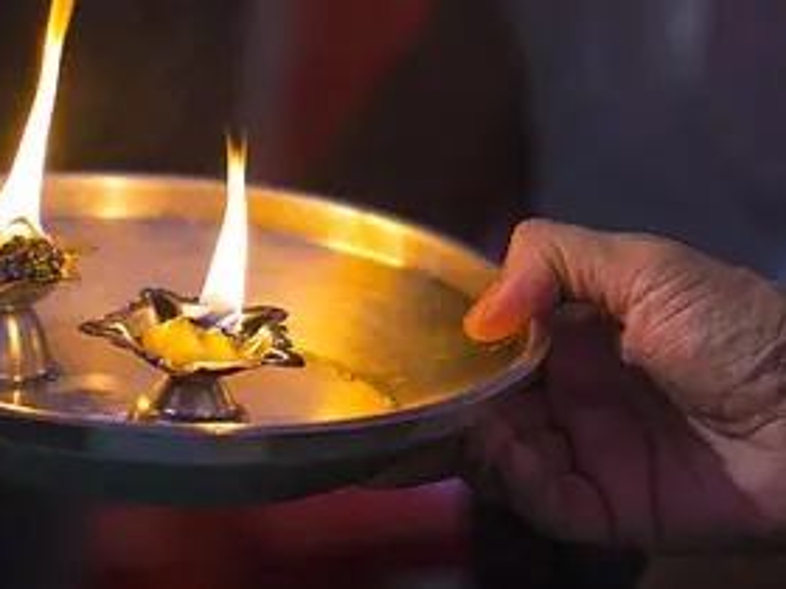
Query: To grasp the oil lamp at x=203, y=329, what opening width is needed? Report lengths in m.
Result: A grasp on the oil lamp at x=203, y=329 requires a jaw opening of about 0.071 m.
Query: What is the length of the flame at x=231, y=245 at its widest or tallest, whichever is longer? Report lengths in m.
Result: Judging from the image, the flame at x=231, y=245 is about 0.062 m long.
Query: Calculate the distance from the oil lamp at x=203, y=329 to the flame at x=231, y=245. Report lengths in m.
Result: The real-world distance between the oil lamp at x=203, y=329 and the flame at x=231, y=245 is approximately 0.042 m.
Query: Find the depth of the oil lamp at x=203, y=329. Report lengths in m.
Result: From the lens, the oil lamp at x=203, y=329 is about 0.965 m away.
